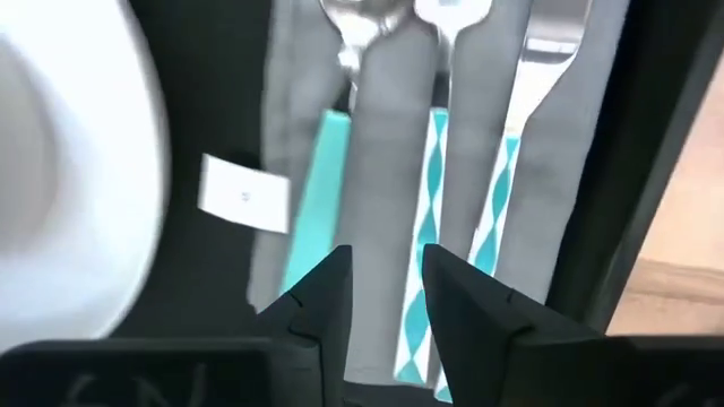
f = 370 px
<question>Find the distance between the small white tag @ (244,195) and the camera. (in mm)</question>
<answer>157 mm.</answer>
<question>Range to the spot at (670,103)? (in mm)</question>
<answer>About 138 mm from the camera.</answer>
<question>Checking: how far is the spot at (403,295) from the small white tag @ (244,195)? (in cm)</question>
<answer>Best guess: 8.4 cm.</answer>
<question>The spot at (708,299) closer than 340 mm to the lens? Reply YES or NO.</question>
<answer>YES.</answer>
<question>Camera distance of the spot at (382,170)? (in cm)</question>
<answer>About 16.1 cm.</answer>
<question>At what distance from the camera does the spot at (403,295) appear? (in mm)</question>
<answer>The camera is 171 mm from the spot at (403,295).</answer>
